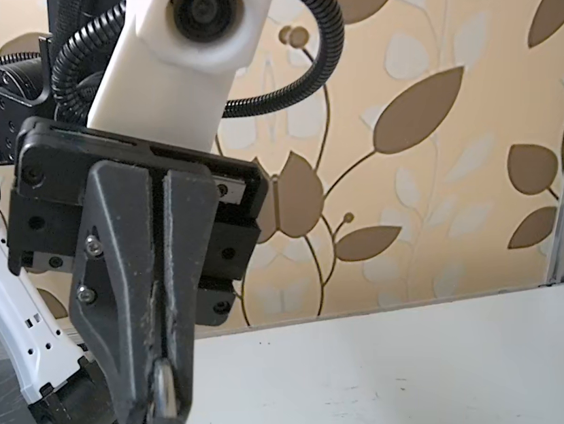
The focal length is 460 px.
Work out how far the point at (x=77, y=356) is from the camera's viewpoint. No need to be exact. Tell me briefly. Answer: Depth: 44 centimeters.
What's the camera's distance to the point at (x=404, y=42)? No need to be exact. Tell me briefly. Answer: 74 centimeters, roughly.
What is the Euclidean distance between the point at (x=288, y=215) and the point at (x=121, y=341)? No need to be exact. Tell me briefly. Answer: Close to 66 centimeters.
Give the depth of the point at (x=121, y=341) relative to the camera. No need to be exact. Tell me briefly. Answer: Maybe 12 centimeters.
